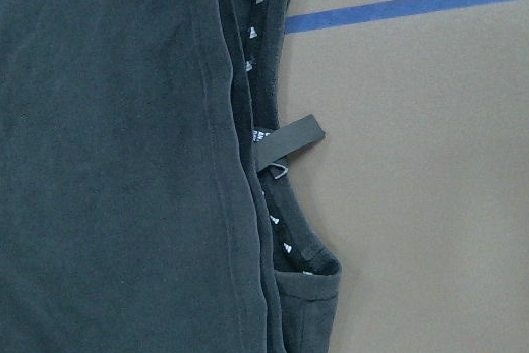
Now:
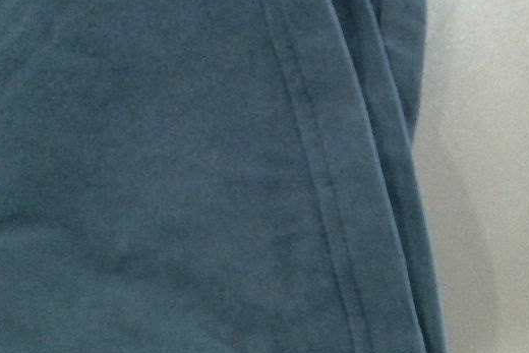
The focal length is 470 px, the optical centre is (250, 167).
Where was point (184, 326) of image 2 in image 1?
out of view
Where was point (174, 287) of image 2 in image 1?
out of view
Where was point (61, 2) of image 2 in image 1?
[146, 330]
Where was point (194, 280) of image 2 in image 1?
out of view
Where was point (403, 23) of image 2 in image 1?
out of view
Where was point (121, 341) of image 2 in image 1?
out of view
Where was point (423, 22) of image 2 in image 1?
out of view
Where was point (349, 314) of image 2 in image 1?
out of view
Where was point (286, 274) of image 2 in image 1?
out of view
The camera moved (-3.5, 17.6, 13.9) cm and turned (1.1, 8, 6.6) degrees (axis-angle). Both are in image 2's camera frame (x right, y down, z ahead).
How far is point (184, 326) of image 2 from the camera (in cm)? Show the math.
Same point in image 1: out of view, so can't triangulate
Estimated depth ≈ 14.6 cm
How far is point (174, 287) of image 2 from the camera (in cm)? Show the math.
Same point in image 1: out of view, so can't triangulate
Estimated depth ≈ 14.6 cm
